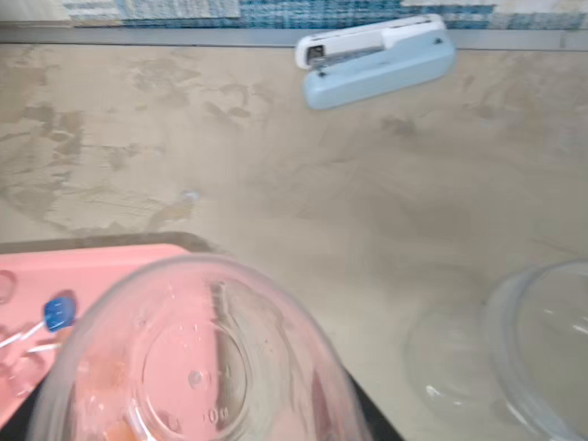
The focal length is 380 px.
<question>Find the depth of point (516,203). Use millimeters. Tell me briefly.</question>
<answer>From the viewpoint of this photo, point (516,203) is 286 mm away.</answer>
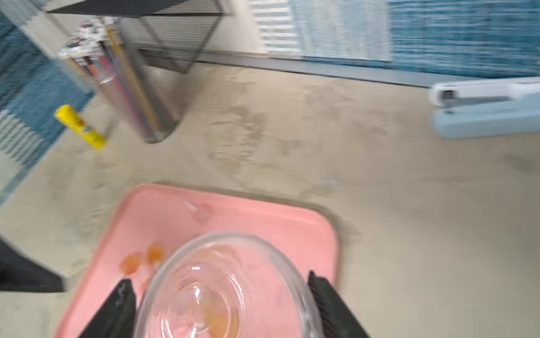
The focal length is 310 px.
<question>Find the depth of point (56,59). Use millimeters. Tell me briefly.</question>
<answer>From the viewpoint of this photo, point (56,59) is 629 mm away.</answer>
